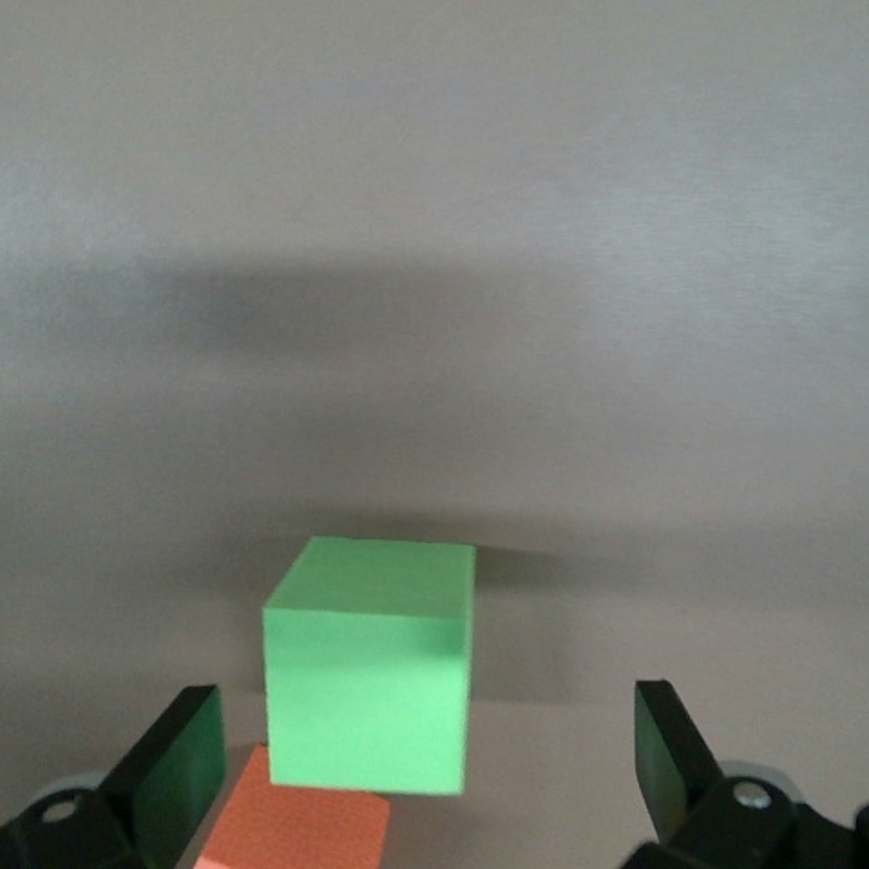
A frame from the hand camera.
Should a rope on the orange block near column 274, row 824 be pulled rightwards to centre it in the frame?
yes
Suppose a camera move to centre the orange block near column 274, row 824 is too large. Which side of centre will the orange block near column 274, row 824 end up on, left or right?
right
